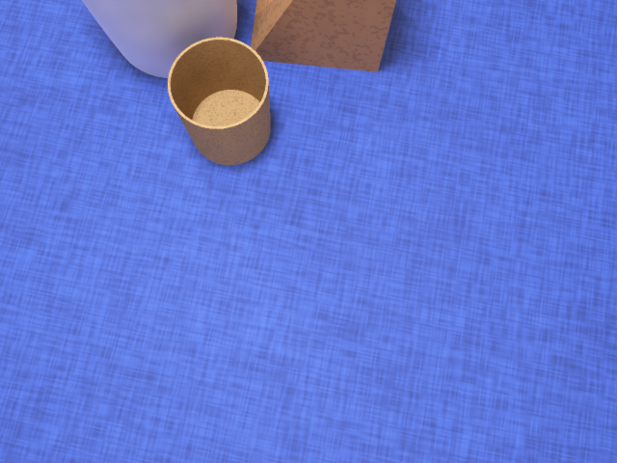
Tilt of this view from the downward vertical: 14°
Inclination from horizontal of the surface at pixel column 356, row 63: 90°
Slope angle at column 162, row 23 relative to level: 87°
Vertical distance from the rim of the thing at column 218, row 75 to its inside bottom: 4.4 cm
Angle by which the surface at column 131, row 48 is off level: 85°
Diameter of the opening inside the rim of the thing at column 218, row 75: 4.1 cm
